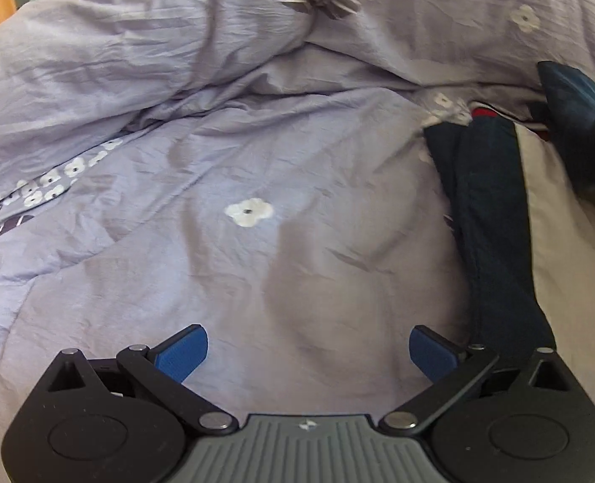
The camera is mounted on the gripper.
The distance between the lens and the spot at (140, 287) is 6.7in.
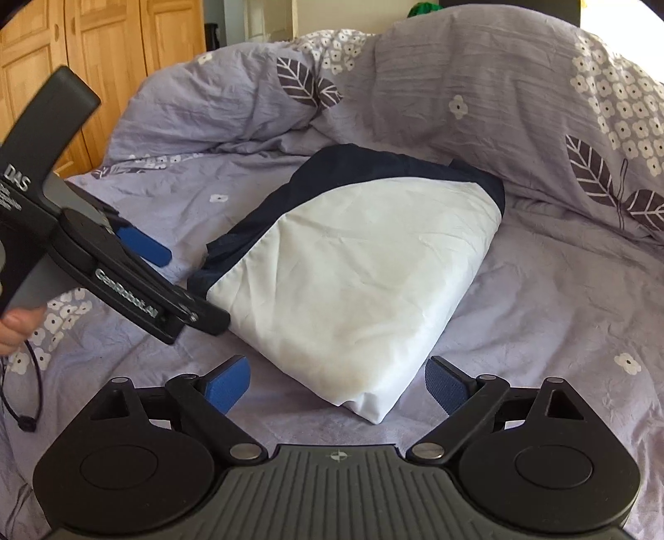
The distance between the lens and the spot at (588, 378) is 7.9in.
